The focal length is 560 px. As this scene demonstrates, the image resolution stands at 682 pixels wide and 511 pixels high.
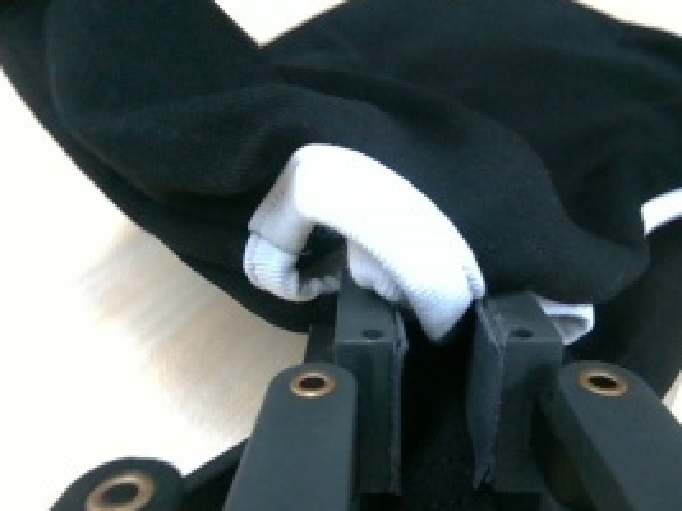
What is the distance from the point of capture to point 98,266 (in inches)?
8.38

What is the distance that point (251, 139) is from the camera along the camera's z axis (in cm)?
9.3

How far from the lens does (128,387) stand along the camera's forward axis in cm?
18.4

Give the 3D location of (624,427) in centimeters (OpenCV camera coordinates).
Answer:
(3.2, 2.0, 6.1)

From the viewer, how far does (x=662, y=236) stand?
222 mm

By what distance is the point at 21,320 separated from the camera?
198 millimetres

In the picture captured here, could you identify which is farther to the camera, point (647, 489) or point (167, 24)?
point (167, 24)

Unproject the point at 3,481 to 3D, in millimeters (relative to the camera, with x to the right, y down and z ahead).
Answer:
(-95, 64, 163)

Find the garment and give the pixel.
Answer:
(499, 113)

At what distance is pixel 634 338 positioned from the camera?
0.198 meters

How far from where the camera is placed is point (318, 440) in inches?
2.42

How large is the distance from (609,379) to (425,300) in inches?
1.16

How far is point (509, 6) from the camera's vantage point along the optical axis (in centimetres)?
30.7

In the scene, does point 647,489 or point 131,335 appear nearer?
point 647,489

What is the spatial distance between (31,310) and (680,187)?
0.260 meters

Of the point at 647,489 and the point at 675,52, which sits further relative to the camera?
the point at 675,52

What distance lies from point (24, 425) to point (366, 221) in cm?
14.5

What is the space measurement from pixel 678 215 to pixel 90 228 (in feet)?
0.791
